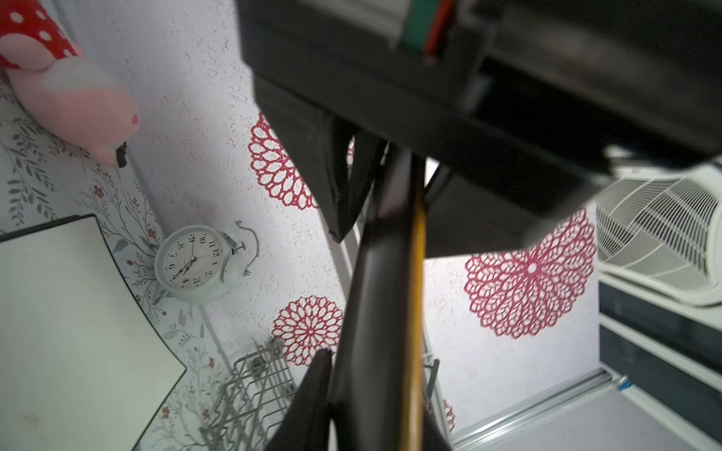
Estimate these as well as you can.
With respect to the white alarm clock @ (191, 265), the pink plush toy @ (70, 90) is positioned to the left in the frame.
To get the pink plush toy @ (70, 90) to the position of the white black-edged square plate @ (77, 312), move it in camera terms 42mm to the right, 204mm down and 30mm back.
The answer for where the pink plush toy @ (70, 90) is vertically in the image relative to the white alarm clock @ (191, 265) is up.
toward the white alarm clock @ (191, 265), the camera-relative depth direction for the white black-edged square plate @ (77, 312): farther
